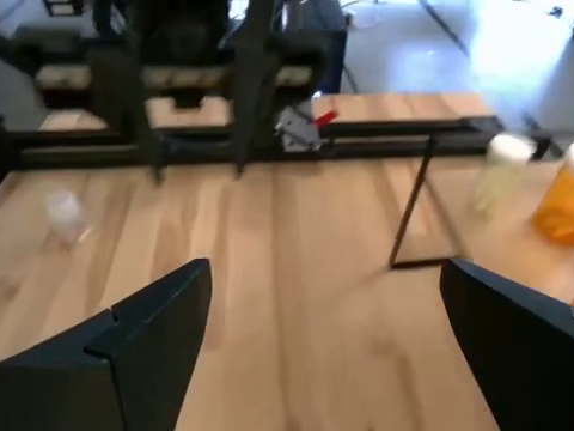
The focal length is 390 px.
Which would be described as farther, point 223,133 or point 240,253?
point 223,133

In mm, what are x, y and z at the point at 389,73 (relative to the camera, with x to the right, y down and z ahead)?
(656, -907, 2451)

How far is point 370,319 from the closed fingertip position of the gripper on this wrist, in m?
0.31

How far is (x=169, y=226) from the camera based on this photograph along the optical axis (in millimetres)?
481

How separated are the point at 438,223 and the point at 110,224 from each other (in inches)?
16.08

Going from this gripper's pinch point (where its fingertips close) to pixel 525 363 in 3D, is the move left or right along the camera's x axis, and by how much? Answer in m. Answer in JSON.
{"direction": "right", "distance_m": 0.032}

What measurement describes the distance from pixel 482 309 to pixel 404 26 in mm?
3406

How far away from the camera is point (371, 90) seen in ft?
7.55

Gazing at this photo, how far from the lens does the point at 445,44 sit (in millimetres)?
2782

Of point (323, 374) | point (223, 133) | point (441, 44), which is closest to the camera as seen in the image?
point (323, 374)

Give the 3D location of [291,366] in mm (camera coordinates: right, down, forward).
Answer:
(4, 140, 361)

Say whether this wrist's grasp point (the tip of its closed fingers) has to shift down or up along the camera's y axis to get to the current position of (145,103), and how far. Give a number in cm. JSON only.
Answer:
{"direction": "up", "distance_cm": 8.1}

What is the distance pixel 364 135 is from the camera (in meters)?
0.59

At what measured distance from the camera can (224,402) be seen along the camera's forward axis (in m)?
0.34

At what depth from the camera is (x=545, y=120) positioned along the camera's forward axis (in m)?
2.10

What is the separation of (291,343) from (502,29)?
3.50m

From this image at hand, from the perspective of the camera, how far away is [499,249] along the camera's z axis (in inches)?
10.64

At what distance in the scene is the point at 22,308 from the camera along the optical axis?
0.41 metres

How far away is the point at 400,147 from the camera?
1.871 ft

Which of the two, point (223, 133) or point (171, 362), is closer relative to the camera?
point (171, 362)

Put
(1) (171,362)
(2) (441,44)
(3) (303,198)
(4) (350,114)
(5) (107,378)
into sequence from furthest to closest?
1. (2) (441,44)
2. (4) (350,114)
3. (3) (303,198)
4. (1) (171,362)
5. (5) (107,378)

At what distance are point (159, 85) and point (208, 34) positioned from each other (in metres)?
0.04

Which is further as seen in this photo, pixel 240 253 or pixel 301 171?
pixel 301 171

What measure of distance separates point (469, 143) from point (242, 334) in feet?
1.42

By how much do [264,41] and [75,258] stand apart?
34.8 centimetres

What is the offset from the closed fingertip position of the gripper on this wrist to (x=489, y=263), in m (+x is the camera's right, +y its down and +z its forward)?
(0.125, 0.016, 0.152)

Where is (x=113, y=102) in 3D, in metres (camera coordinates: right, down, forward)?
(-0.104, -0.068, 0.235)
